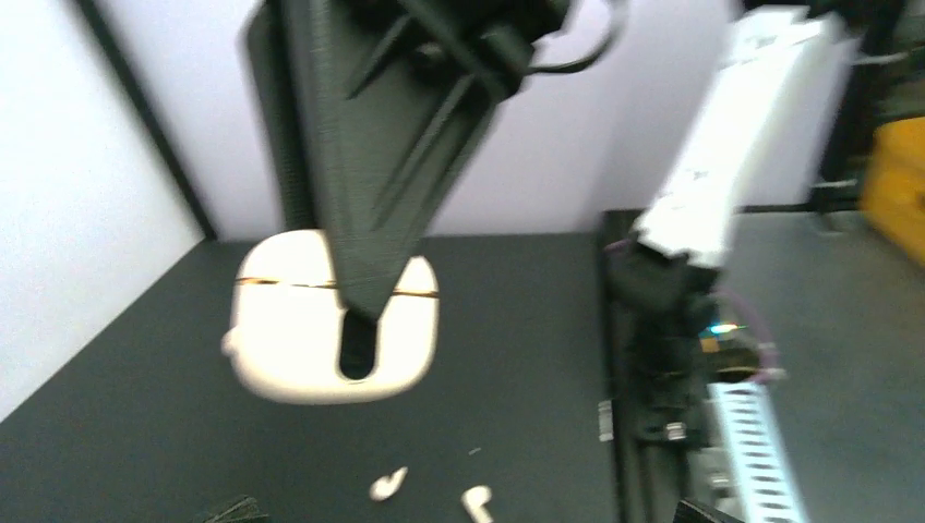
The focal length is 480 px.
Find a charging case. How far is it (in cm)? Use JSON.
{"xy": [280, 343], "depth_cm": 11.0}
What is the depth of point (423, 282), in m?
0.13
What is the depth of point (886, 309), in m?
0.51
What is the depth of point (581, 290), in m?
0.62
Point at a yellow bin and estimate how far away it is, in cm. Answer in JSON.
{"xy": [895, 190], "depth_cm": 57.7}
